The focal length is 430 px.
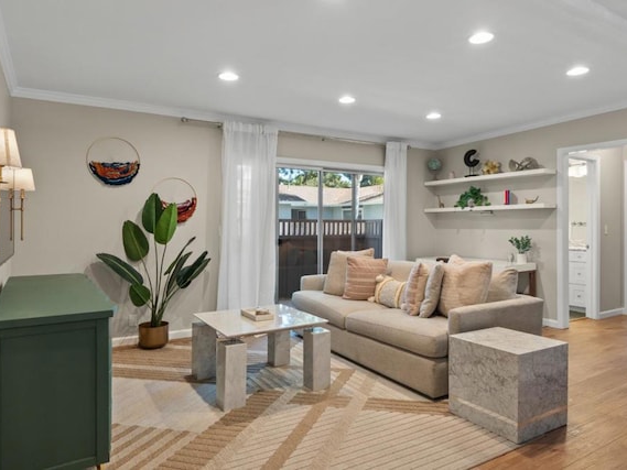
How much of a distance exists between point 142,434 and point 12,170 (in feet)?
5.95

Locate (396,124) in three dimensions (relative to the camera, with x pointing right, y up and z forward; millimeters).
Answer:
(1038, 1381, 5375)

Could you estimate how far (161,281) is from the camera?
4571 millimetres

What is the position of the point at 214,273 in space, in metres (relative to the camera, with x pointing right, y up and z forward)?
(-1.12, -0.44, 4.87)

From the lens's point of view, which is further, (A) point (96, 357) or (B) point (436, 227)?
(B) point (436, 227)

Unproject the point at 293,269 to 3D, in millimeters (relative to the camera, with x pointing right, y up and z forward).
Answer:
(-256, -445, 5600)

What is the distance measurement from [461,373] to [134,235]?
10.5 ft

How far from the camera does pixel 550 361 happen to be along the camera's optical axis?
247 cm

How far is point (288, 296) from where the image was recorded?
18.4 ft

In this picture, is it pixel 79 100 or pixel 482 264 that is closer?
pixel 482 264

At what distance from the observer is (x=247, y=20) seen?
8.78 feet

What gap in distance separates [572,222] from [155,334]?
5980mm

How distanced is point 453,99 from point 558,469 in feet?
10.9

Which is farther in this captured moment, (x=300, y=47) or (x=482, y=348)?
(x=300, y=47)

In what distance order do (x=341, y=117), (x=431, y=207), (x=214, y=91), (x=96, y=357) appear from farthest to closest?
(x=431, y=207), (x=341, y=117), (x=214, y=91), (x=96, y=357)

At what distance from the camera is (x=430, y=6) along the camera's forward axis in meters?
2.47

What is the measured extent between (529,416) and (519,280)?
10.6ft

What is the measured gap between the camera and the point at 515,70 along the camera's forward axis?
346 cm

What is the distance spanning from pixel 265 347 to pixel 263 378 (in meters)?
0.82

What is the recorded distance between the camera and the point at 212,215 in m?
4.86

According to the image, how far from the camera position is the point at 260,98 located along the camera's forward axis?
4.26 m

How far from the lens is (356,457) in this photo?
2240 millimetres

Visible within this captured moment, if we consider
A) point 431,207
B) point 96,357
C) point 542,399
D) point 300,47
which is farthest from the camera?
point 431,207
